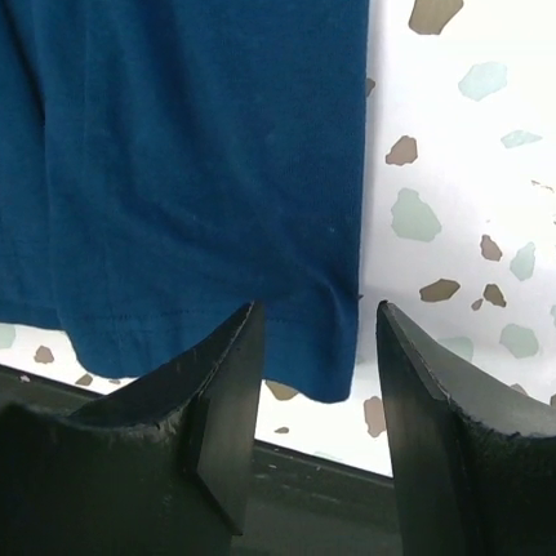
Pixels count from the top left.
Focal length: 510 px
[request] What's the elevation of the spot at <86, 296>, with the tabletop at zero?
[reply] It's 1.5 centimeters up.
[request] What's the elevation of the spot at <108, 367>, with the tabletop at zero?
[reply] Its height is 1.5 centimeters.
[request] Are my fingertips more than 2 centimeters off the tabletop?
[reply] Yep
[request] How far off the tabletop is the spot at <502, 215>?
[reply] It's 0.0 centimeters up.
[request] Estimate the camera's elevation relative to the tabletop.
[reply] The camera is at 16.3 centimeters.
